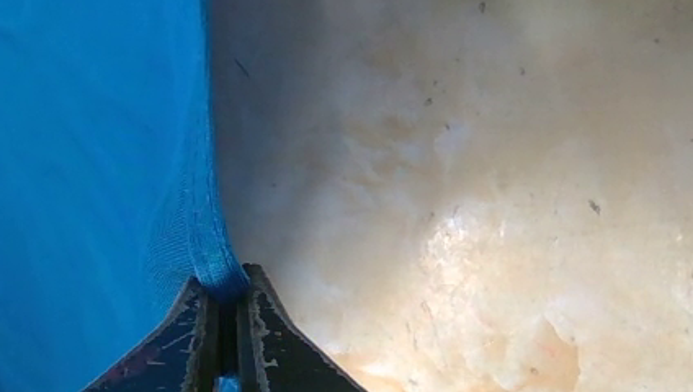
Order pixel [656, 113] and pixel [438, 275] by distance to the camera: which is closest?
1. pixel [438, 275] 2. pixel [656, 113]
2
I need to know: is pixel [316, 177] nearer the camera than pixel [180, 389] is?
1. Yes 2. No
2
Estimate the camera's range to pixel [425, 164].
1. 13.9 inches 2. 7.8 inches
2
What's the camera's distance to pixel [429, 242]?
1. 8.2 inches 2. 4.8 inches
1
